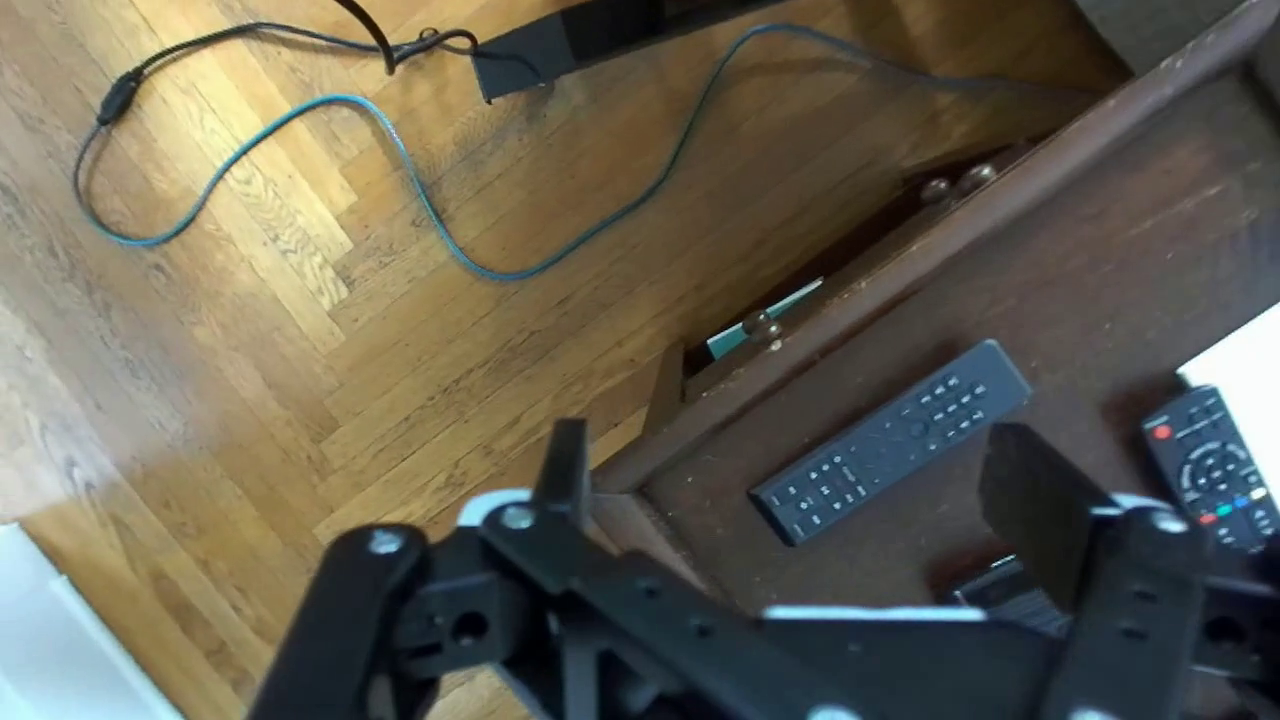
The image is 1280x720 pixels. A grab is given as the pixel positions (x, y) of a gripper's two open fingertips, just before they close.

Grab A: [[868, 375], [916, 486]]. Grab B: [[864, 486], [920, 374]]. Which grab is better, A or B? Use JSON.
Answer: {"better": "A", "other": "too_narrow"}

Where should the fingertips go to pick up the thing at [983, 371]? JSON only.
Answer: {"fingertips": [[849, 400], [908, 480]]}

